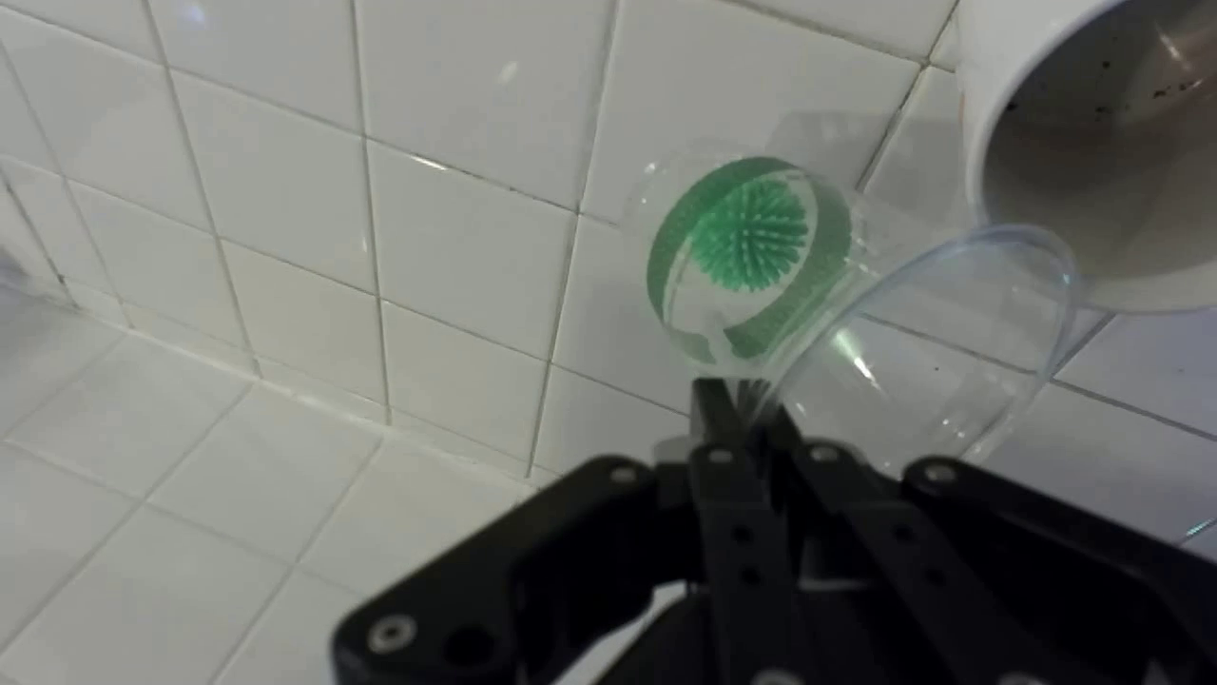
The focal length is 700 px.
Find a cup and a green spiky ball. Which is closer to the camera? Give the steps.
Cup: at (1088, 107), depth ≈ 22.7 cm
Green spiky ball: at (749, 234), depth ≈ 17.5 cm
Depths: 17.5 < 22.7
Answer: green spiky ball
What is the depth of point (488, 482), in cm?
52.6
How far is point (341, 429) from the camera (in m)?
0.537
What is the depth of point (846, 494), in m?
0.112
